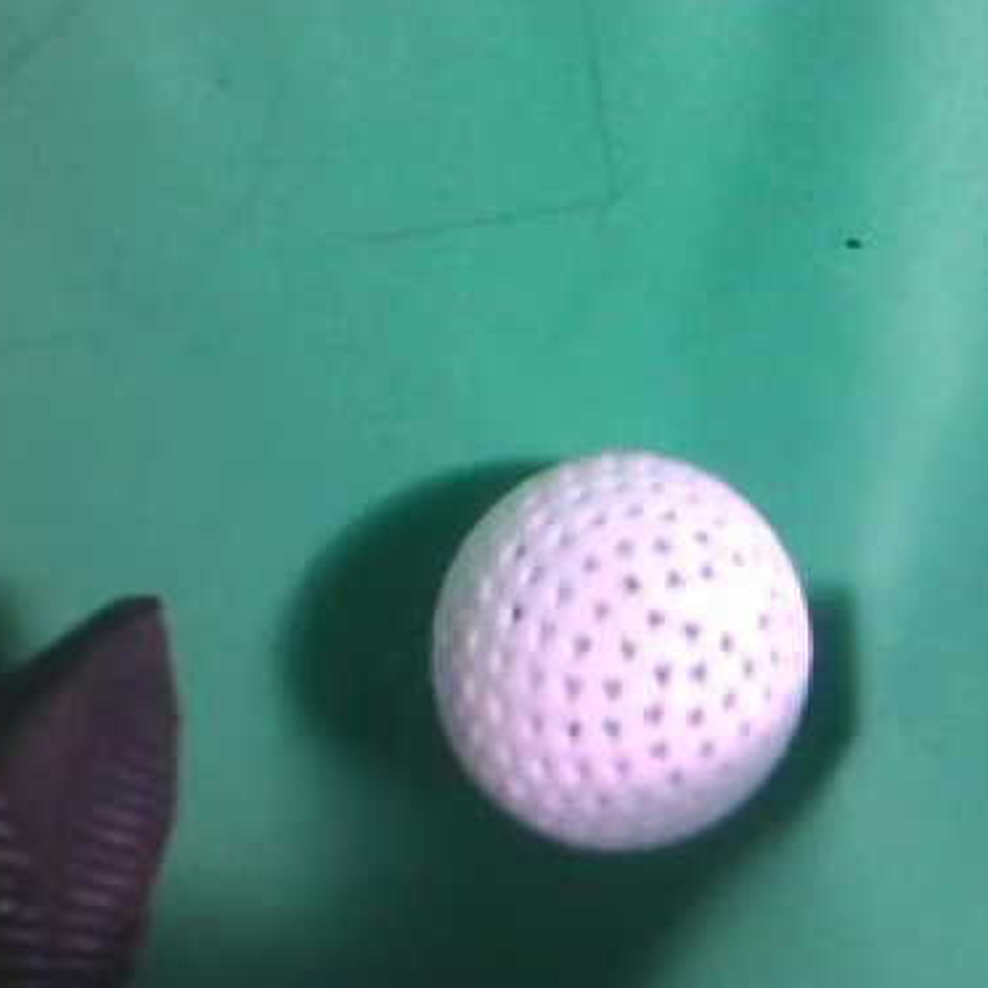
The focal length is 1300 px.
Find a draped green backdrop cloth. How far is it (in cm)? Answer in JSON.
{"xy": [936, 128], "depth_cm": 15.9}
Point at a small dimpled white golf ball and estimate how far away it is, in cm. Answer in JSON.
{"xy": [623, 647], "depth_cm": 12.8}
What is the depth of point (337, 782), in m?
0.173
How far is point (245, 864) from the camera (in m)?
0.175
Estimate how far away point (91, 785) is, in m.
0.099
